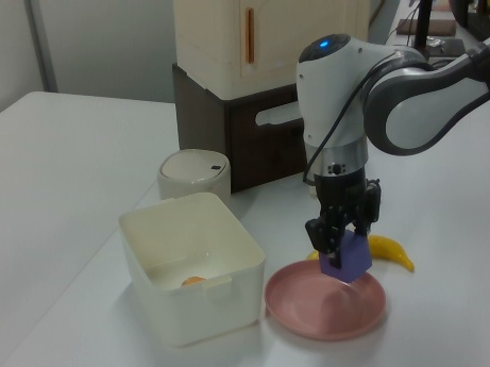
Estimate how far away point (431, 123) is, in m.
0.770
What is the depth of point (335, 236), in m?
0.997
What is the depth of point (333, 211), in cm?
97.2
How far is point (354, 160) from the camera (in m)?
0.906
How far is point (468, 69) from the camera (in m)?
0.746
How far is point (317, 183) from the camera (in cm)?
95.9
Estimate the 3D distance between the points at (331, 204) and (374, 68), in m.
0.207
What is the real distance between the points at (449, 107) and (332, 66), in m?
0.155
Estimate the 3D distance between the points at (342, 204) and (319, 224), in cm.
4.8
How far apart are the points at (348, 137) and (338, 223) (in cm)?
15.3
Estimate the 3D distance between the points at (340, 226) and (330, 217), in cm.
2.5
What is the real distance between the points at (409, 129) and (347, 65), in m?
0.127
